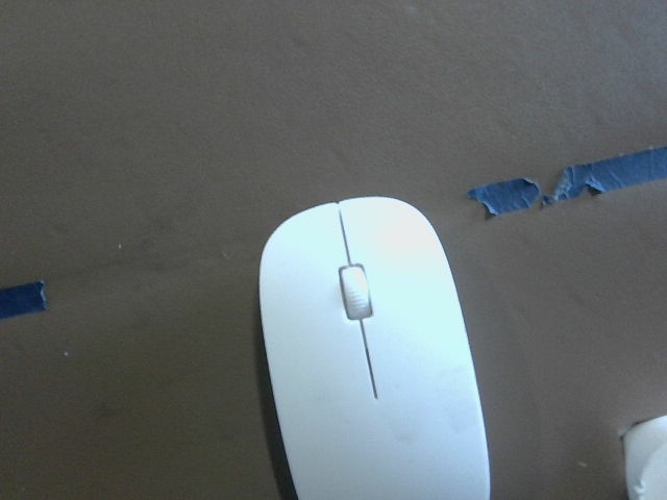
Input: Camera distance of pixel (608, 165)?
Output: 15.4 cm.
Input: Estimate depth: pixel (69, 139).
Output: 15.9 cm.
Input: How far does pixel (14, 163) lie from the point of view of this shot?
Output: 15.9 cm.
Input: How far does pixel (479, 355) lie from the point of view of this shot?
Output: 15.8 cm.
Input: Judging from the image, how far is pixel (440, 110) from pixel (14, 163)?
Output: 14.0 cm.
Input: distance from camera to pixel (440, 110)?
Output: 15.5 cm.
